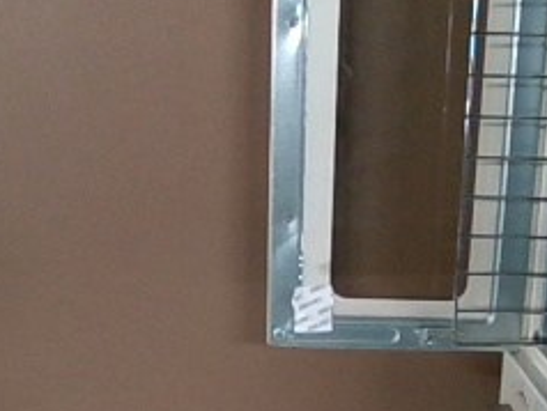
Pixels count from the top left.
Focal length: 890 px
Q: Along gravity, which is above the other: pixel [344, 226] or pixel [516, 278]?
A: pixel [516, 278]
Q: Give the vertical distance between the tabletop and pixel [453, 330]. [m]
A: around 0.045 m
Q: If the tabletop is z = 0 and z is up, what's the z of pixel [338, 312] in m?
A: around 0.035 m
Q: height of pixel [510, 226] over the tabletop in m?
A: around 0.041 m
